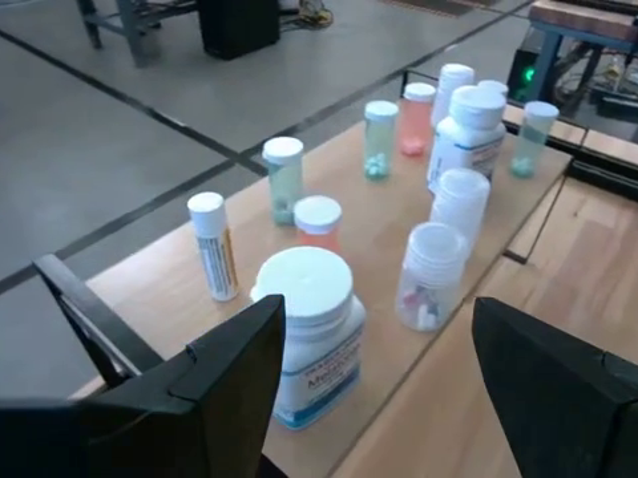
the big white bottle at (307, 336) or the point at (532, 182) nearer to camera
big white bottle at (307, 336)
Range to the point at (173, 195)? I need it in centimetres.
198
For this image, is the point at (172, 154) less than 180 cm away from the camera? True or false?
false
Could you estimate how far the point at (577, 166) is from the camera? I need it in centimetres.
63
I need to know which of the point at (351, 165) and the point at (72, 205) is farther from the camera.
point at (72, 205)
